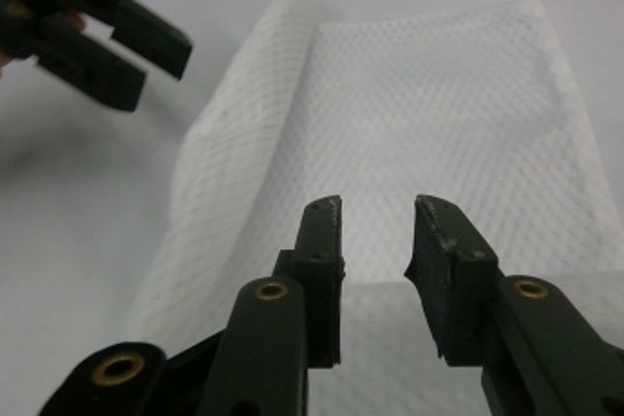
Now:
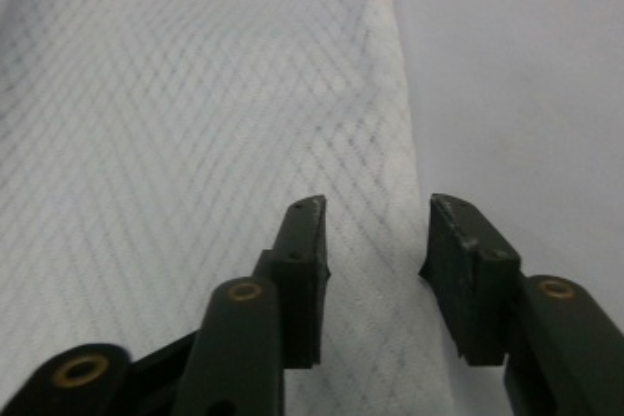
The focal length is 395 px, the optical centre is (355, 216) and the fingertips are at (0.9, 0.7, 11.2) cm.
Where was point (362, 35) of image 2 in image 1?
[548, 78]
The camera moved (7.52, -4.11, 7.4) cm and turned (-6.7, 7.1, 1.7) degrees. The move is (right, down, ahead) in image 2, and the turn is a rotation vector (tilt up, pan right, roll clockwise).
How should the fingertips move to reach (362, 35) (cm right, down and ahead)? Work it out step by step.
In image 1: (548, 78)
Lens distortion: small
Without the rotation = (548, 78) rotated by (6.7, -7.1, -1.7) degrees = (493, 27)
Parallax in x = 493 - 362 = 131 px
Pixels from centre = 493 - 355 = 138 px
Depth = (focal length * move right - pixels from centre * move ahead) / parallax = (395 * 7.52 - 138 * 7.4) / 131 = (2970.4 - 1021.2) / 131 = 1949.2 / 131 = 14.9 cm
Right of the camera = (x - centre x) * depth / focal length = (362 - 355) * 14.9 / 395 = 0.3 cm
Down from the camera = (y - centre y) * depth / focal length = (35 - 216) * 14.9 / 395 = -6.8 cm
From the fingertips = (right, down, depth) - fingertips = (0.3, -6.8, 14.9) - (0.9, 0.7, 11.2) = (-0.6, -7.5, 3.7) cm
Would the fingertips close on that exact spot? no
